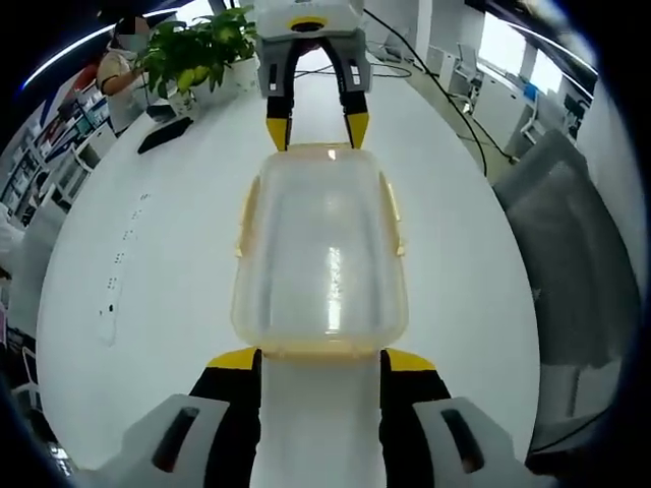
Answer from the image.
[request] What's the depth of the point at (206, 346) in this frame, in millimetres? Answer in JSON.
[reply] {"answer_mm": 176}
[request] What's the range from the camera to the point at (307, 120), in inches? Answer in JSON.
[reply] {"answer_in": 13.7}
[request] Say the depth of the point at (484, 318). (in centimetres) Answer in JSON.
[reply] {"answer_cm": 17.4}
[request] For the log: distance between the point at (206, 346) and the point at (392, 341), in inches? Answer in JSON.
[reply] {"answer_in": 6.9}
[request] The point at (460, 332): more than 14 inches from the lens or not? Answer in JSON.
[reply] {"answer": false}
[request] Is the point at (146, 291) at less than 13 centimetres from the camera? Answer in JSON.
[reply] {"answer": false}
